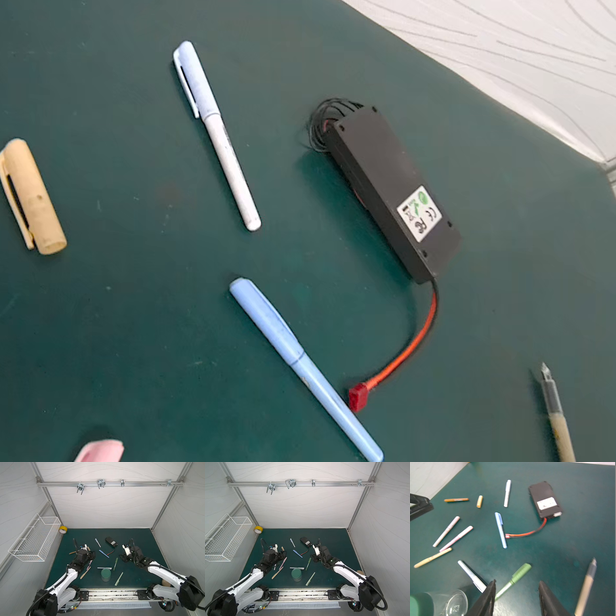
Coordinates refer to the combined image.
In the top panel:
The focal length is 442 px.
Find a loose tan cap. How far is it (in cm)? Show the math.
Pixel: (32, 195)
Opposite edges: (6, 145), (51, 254)
Apparent span = sqrt((51 - 6)^2 + (254 - 145)^2) = 118 px
True span ≈ 5.8 cm
Depth = focal length * true span / apparent span = 442 * 5.8 / 118 = 21.7 cm
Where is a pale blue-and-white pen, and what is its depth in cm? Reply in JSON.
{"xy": [215, 135], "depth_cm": 30.3}
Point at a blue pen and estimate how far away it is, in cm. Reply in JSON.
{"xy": [305, 371], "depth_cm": 26.8}
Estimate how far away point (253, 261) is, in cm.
29.1
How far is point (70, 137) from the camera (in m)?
0.26
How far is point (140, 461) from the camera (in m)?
0.21
